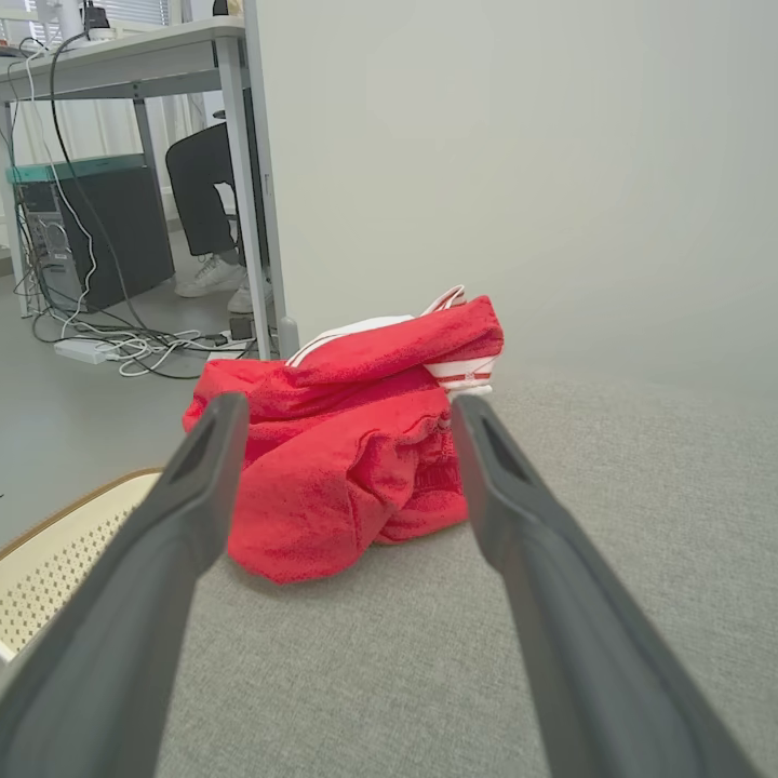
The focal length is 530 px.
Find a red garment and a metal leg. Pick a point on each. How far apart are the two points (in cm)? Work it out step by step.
Red garment: at (349, 471), depth ≈ 24.9 cm
Metal leg: at (229, 52), depth ≈ 91.2 cm
Offset across the image ≈ 64.9 cm
Depth offset = 91.2 - 24.9 = 66.3 cm
Distance = √(offset across the image² + depth offset²) = √(64.9² + 66.3²) = 92.8 cm
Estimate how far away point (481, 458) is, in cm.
8.6
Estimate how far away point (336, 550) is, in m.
0.252
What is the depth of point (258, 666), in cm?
23.7
